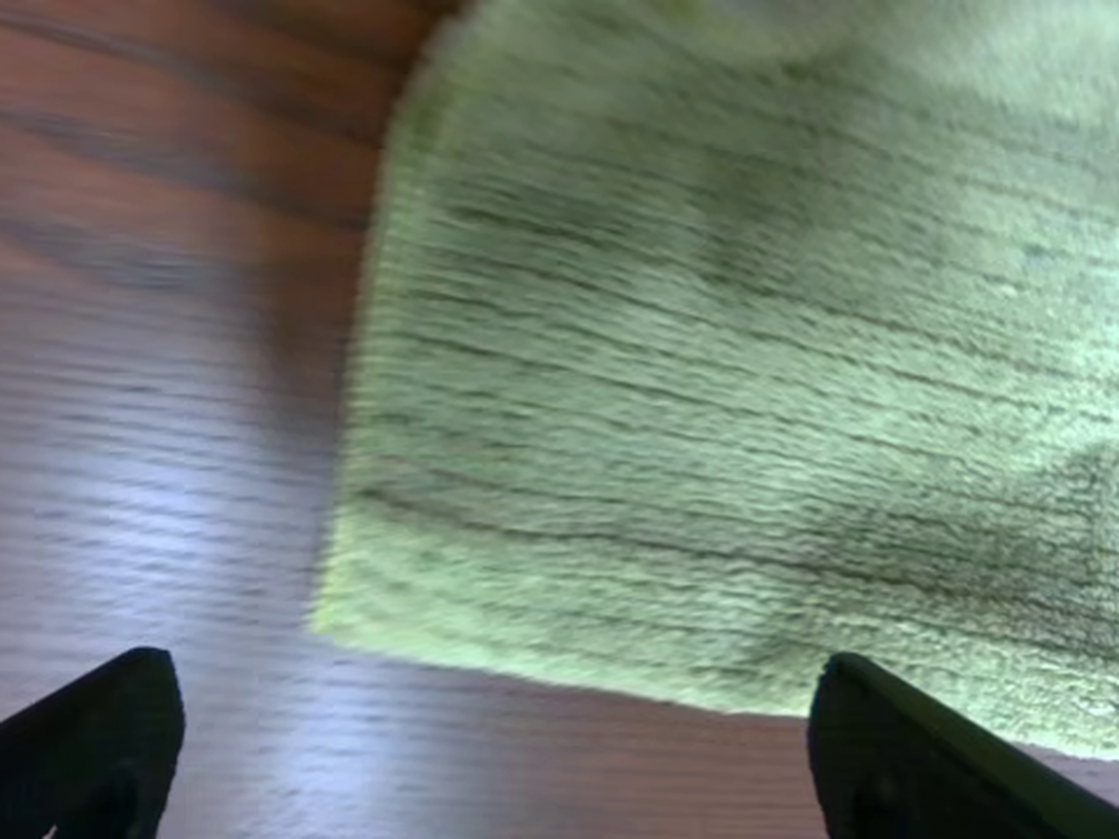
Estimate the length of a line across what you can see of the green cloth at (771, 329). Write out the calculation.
Actual size ≈ 14.0 cm
Edge pixels: (771, 61), (771, 711)
Apparent size = 711 - 61 = 650 px
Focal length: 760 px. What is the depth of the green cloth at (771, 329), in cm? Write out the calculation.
Depth = focal length · actual size / apparent size = 760 · 14.0 / 650 = 16.4 cm
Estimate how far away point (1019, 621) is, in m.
0.18
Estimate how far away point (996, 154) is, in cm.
14.7
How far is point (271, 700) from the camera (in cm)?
16.0
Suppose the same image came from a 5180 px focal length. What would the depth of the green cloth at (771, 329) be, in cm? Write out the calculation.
Depth = focal length · actual size / apparent size = 5180 · 14.0 / 650 = 111.6 cm
